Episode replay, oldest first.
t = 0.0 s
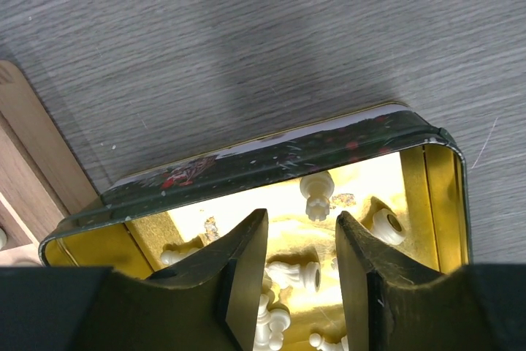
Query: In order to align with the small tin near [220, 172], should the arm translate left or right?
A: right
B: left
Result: B
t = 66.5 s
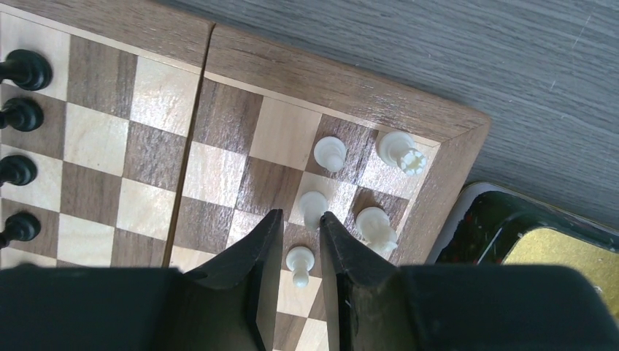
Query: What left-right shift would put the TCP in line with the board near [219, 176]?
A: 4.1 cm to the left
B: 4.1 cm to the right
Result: A
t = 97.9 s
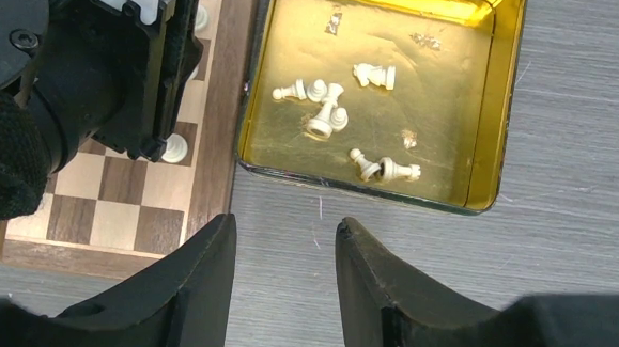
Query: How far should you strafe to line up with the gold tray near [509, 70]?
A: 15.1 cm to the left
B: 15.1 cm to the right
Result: B
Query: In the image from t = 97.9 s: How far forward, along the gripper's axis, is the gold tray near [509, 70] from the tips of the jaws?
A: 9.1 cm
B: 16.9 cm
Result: B
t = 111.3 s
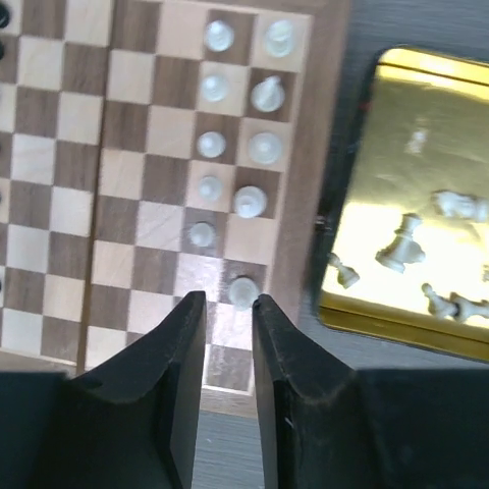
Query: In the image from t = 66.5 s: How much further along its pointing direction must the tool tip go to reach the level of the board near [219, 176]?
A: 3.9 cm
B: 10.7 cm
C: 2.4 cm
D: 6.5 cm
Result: C
